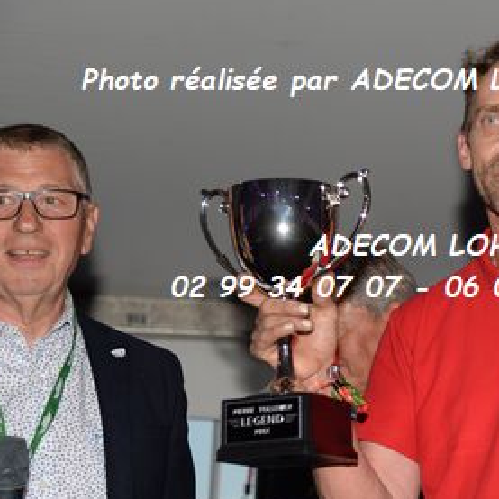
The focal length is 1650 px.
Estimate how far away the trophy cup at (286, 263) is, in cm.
198.0
